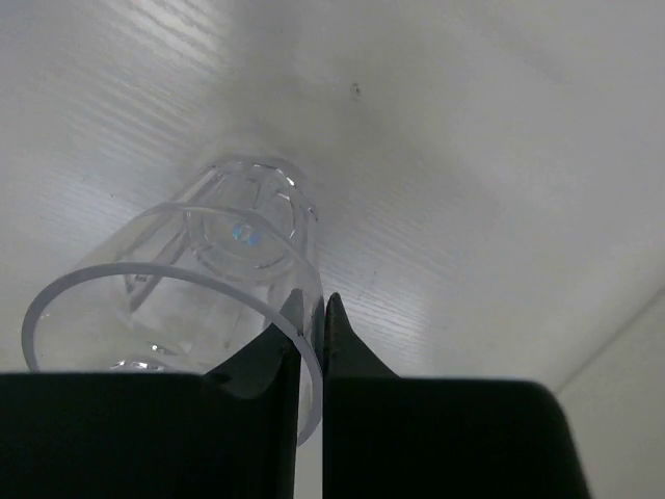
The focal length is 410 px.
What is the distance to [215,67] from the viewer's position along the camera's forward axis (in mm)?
160

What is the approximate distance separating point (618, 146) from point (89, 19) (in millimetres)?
240

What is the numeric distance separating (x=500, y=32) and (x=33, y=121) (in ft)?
0.632

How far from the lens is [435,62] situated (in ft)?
0.562

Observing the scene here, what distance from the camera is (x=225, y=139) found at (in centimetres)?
17.3

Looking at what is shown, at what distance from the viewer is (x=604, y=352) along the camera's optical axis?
0.274m

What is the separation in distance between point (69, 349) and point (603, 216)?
0.290 m

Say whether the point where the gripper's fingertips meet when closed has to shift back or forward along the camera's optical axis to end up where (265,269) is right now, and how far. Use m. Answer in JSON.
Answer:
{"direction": "forward", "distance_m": 0.045}

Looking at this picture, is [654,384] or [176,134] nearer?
[176,134]

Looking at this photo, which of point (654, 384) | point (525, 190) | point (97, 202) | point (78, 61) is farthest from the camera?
point (654, 384)

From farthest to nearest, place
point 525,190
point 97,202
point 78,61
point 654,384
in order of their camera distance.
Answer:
1. point 654,384
2. point 525,190
3. point 97,202
4. point 78,61

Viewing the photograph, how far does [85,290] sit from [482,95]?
0.673 feet

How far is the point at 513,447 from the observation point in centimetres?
3.0

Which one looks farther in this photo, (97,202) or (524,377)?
(524,377)

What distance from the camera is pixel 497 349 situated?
0.255 meters

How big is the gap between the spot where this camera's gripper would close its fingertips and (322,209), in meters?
0.059

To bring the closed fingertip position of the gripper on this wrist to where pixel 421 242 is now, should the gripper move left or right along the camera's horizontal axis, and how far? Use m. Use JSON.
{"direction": "right", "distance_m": 0.052}

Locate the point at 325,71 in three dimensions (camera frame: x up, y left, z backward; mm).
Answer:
(75, 3, -167)

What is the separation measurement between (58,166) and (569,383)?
33.0 cm

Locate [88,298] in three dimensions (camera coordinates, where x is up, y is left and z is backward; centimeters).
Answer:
(-2.2, 11.8, -19.6)

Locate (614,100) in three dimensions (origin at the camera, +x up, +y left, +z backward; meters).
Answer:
(0.072, -0.133, -0.191)

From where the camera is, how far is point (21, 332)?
0.201 metres

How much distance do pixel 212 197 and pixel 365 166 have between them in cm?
7.0

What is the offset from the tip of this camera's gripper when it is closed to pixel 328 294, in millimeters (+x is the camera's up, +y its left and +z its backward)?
(-5, -4, -68)

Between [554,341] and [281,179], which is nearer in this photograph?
[281,179]

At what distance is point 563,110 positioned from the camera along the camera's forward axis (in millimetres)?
189

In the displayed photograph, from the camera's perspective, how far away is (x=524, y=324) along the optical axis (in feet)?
0.815
